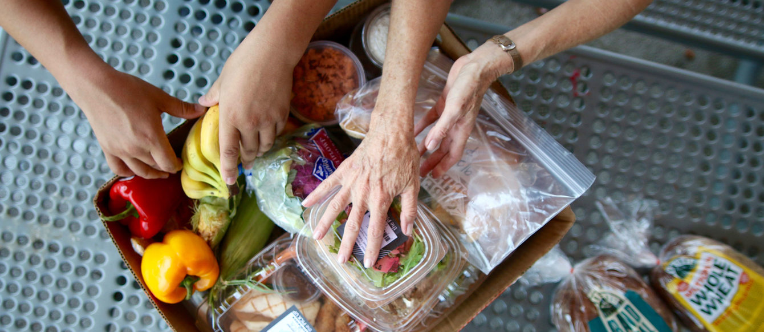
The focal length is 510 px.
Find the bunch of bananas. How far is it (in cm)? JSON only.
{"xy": [203, 159], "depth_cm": 62.9}
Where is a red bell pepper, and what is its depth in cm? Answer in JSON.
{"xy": [145, 203], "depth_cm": 63.8}
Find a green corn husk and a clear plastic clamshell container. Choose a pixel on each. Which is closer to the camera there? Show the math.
Green corn husk: at (244, 237), depth ≈ 69.9 cm
Clear plastic clamshell container: at (371, 275), depth ≈ 60.2 cm
Compare the depths: 60.2 < 69.9
Answer: clear plastic clamshell container
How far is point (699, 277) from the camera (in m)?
0.686
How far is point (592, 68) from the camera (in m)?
0.765
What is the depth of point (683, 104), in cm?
76.5
